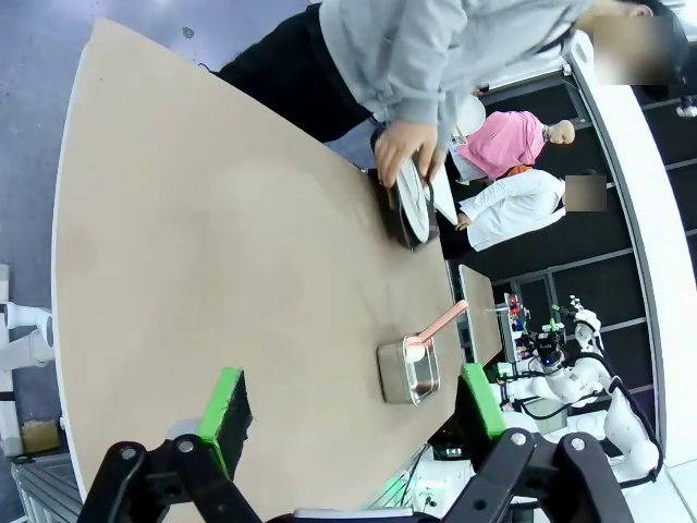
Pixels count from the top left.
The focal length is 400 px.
The point at column 664, row 276 has a depth from the camera of 3192 mm.
Between the point at column 232, row 134 and the point at column 679, row 173, the distance is 4715 mm.
Measured from the camera, the point at column 260, row 423 is 390 mm away.
Comparing the point at column 665, row 158 with the point at column 127, row 216, the nearer to the camera is the point at column 127, row 216.
